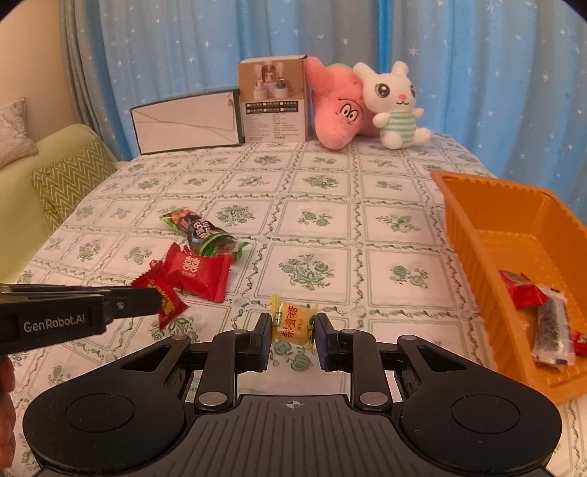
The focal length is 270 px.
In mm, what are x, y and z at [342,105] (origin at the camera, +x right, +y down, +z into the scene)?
(99, -293, 479)

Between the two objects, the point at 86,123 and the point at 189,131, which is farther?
the point at 86,123

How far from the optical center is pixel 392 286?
238 millimetres

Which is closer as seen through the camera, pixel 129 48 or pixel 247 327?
pixel 247 327

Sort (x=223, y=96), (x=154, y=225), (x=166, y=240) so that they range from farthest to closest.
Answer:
(x=223, y=96) > (x=154, y=225) > (x=166, y=240)

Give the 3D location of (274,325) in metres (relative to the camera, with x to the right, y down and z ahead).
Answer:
(-0.009, 0.035, 0.133)

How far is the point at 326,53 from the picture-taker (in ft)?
1.997

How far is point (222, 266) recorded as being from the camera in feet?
0.824

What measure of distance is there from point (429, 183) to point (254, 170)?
279mm

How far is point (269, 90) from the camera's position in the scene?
1.557ft

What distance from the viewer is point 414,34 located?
1.521ft

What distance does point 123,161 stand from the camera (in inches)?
47.53

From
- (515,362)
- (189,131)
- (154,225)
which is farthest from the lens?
(189,131)

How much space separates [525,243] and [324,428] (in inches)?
14.71

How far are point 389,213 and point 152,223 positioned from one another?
31.3 centimetres

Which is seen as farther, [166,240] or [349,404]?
[166,240]

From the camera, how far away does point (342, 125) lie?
46.5 centimetres

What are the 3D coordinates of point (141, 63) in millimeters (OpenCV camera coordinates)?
(-639, -808, 825)

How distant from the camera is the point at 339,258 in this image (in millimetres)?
270

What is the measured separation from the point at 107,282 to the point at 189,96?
42.6 cm

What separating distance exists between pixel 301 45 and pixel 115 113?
1.014 m

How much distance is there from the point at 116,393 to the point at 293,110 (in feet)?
1.813

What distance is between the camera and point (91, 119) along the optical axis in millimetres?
1053
